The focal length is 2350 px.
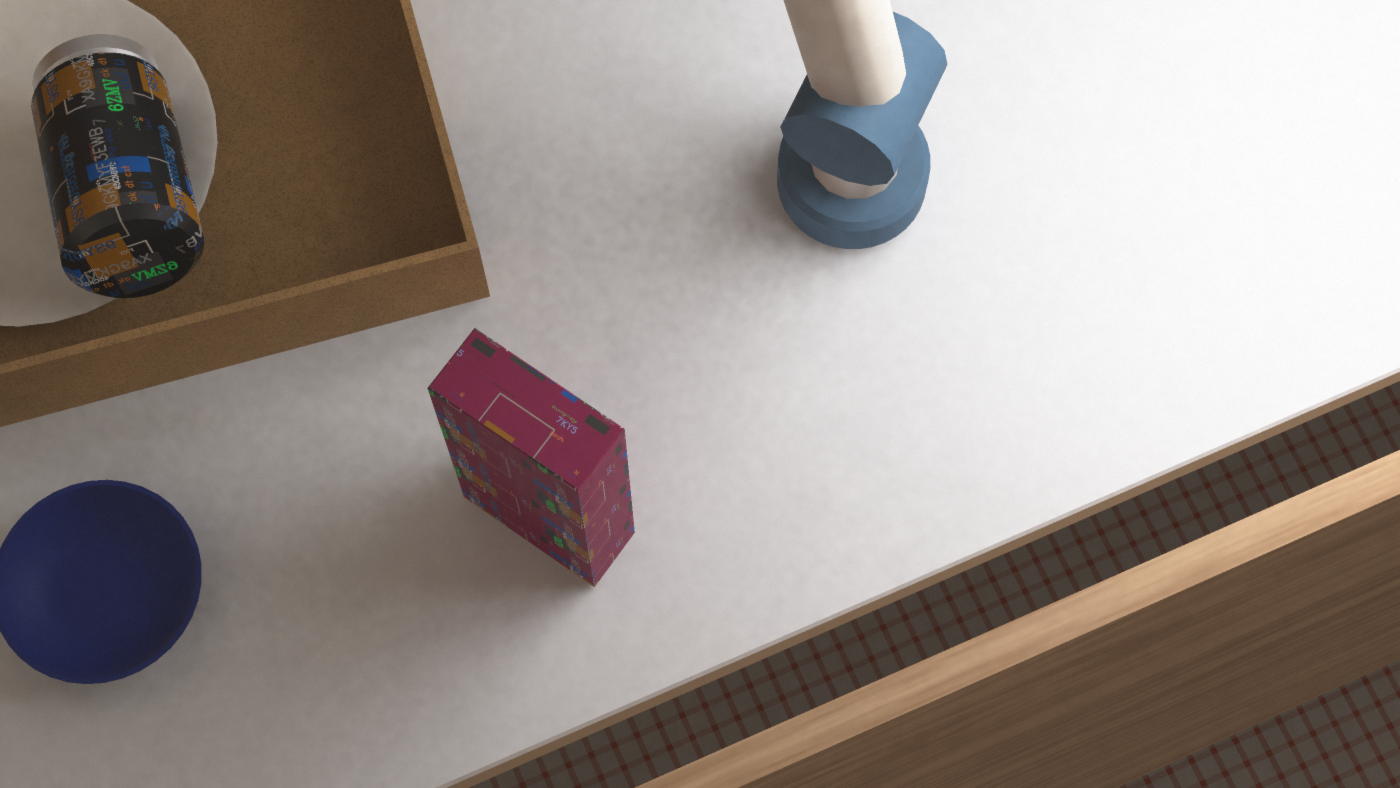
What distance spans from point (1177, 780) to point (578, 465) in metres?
1.08

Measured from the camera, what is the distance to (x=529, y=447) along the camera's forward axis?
113.9 centimetres

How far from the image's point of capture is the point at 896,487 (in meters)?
1.33

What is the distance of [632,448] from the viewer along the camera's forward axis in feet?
4.39

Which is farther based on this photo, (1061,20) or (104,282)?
(1061,20)

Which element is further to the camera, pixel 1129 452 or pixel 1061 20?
pixel 1061 20

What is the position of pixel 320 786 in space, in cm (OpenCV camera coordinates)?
(-20.6, 21.4, 127.7)

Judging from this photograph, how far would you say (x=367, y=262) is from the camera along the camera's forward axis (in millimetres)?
1373

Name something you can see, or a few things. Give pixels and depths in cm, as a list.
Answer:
- box [535, 456]: 113.8 cm
- bowl [97, 581]: 131.0 cm

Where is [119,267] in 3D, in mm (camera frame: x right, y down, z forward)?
(-320, -70, 1293)

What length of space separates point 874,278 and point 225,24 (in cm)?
42.3

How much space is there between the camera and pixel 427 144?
139.7 centimetres

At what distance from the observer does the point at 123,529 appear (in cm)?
131.7

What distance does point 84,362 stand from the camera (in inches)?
50.86

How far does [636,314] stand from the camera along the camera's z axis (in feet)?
4.48

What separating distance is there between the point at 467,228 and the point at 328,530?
18.8 cm

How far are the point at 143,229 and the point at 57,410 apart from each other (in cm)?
13.8
